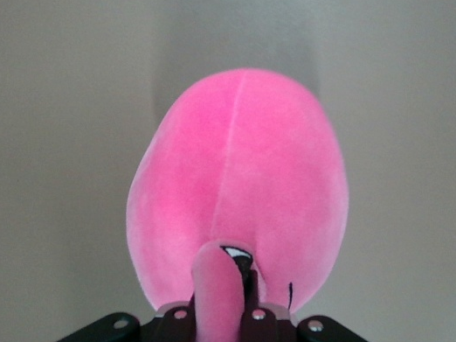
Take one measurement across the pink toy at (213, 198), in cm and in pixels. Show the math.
True span ~ 13.3 cm
Opposite edges: (151, 141), (314, 293)
Span in the image = sqrt((314 - 151)**2 + (293 - 141)**2) = 223 px
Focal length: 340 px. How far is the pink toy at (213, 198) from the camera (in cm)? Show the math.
Distance = focal length * true span / span in the image = 340 * 13.3 / 223 = 20.3 cm
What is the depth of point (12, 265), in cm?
38.1
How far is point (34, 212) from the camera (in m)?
0.364
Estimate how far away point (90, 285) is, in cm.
38.3
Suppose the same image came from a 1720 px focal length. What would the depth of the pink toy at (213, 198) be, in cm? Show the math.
Distance = focal length * true span / span in the image = 1720 * 13.3 / 223 = 102.6 cm
